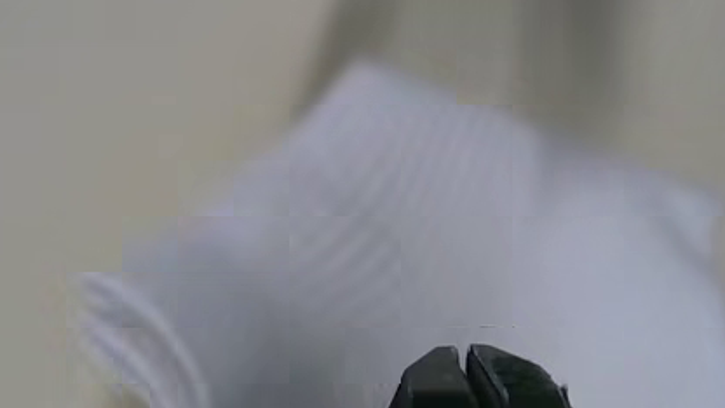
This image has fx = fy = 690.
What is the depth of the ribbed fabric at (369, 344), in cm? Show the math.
True size ≈ 11.4 cm
Edge pixels: (108, 368), (723, 313)
Size in pixels = sqrt((723 - 108)^2 + (368 - 313)^2) = 617 px
Distance from the camera = focal length * true size / size in pixels = 690 * 11.4 / 617 = 12.7 cm
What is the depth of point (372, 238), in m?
0.123
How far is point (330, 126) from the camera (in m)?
0.143
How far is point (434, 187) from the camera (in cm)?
13.2
